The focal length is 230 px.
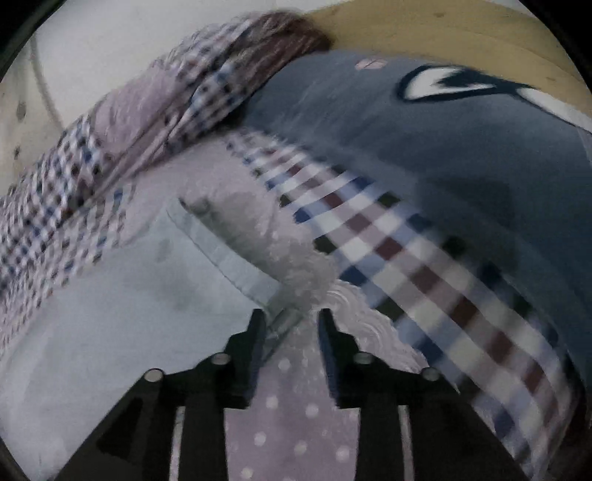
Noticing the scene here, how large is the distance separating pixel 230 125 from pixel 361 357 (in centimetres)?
66.7

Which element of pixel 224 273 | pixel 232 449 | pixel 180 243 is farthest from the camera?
pixel 180 243

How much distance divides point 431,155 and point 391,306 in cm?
14.5

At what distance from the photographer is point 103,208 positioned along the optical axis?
0.382 meters

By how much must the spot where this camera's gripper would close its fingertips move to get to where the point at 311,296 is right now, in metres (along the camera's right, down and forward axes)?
(0.015, -0.003, 0.067)

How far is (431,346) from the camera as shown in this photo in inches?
5.61

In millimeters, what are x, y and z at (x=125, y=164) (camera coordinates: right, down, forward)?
(-394, -220, 401)

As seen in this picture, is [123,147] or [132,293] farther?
[123,147]

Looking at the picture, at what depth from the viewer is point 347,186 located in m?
0.277

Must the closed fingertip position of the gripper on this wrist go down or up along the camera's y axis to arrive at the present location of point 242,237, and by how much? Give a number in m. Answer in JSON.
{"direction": "up", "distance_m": 0.059}

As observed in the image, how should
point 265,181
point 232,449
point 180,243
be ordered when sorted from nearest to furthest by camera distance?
1. point 232,449
2. point 180,243
3. point 265,181

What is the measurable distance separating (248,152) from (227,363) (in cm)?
41.8

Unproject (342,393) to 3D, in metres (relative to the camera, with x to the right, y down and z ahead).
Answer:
(0.017, 0.047, 0.067)

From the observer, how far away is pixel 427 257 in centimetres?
18.8

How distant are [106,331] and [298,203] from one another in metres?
0.279

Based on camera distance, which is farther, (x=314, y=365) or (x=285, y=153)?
(x=285, y=153)

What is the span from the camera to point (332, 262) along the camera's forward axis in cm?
21.7

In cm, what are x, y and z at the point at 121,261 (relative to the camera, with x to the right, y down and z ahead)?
(-23.6, 0.6, 25.3)

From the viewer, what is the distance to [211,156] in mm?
431

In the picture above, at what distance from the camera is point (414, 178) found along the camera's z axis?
198mm

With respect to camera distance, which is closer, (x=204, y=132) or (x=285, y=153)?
(x=285, y=153)

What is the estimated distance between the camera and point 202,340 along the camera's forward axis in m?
0.176

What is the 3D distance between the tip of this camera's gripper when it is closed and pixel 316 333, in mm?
54

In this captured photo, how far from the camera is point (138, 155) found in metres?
0.410

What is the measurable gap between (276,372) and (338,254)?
0.407 feet

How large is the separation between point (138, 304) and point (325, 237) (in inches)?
8.54

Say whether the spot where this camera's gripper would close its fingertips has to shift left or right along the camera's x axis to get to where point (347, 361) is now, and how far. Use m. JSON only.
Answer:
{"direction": "right", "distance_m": 0.020}
